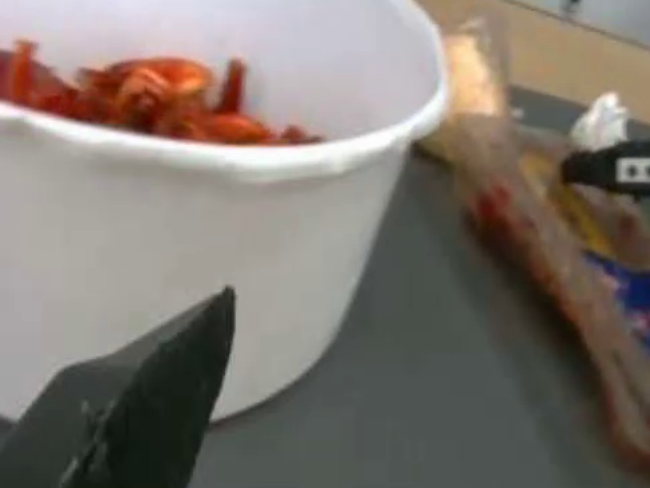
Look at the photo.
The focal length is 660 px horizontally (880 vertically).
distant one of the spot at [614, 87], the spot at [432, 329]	spot at [614, 87]
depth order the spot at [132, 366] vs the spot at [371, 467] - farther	spot at [371, 467]
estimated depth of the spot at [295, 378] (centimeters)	25.4
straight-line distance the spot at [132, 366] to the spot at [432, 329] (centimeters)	21.9
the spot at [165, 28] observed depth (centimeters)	35.2
